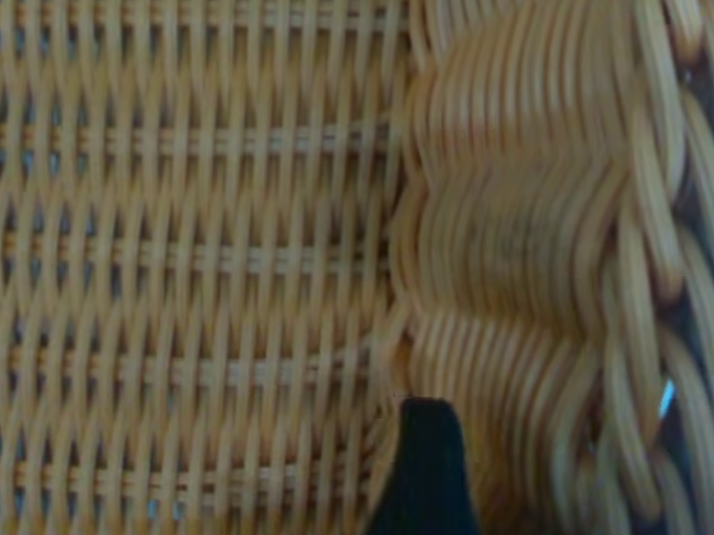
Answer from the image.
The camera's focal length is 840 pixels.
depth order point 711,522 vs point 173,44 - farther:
Point 173,44
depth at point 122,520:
6.8 in
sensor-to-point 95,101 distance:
6.6 in
